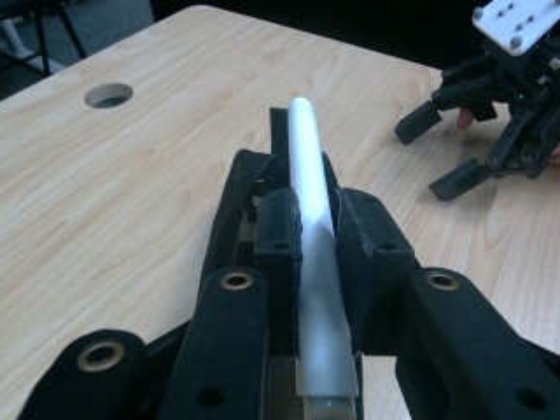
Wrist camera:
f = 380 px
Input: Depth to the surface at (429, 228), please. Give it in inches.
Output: 11.4 inches
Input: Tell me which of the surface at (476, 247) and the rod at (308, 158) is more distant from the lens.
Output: the surface at (476, 247)
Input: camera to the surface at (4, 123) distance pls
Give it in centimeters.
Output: 37.1 centimeters
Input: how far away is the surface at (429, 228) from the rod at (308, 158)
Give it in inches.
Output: 6.5 inches
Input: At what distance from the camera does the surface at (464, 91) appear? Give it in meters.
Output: 0.314 meters
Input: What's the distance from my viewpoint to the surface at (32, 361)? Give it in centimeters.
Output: 21.9 centimeters
